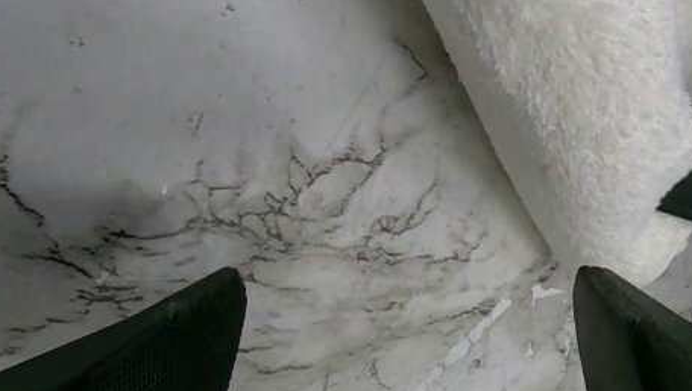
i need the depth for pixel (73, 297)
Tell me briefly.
I'd estimate 16.4cm.
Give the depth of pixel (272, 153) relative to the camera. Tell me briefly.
Looks like 17.8cm.
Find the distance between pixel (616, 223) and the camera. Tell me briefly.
The camera is 20.6cm from pixel (616, 223).
